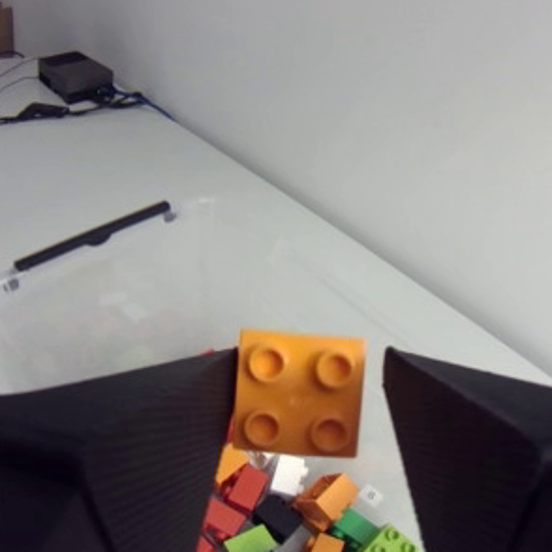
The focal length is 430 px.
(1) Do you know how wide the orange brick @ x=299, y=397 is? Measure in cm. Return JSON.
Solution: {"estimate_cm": 3.3}
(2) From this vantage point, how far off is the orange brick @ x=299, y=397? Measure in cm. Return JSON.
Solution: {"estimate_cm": 11.0}
